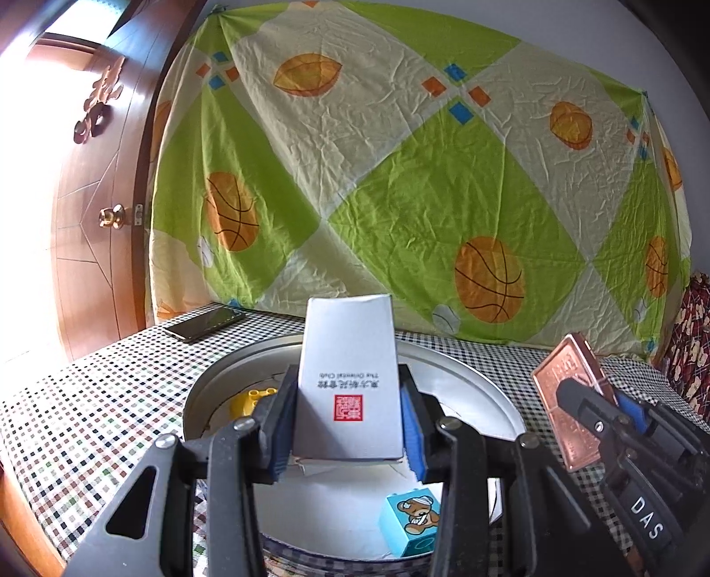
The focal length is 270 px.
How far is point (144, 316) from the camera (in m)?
0.579
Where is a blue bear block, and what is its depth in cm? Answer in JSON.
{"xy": [413, 519], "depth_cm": 11.7}
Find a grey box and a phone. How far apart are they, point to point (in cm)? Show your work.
Grey box: at (349, 377), depth ≈ 10.5 cm
Phone: at (204, 324), depth ≈ 43.6 cm
Gap across the image ≈ 25.4 cm
Depth gap = 43.6 - 10.5 = 33.1 cm
Straight-line distance = sqrt(gap across the image^2 + depth gap^2) = sqrt(25.4^2 + 33.1^2) = 41.7 cm
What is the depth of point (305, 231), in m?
0.495
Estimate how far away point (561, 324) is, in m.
0.442
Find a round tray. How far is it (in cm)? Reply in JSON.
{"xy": [466, 377], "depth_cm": 25.8}
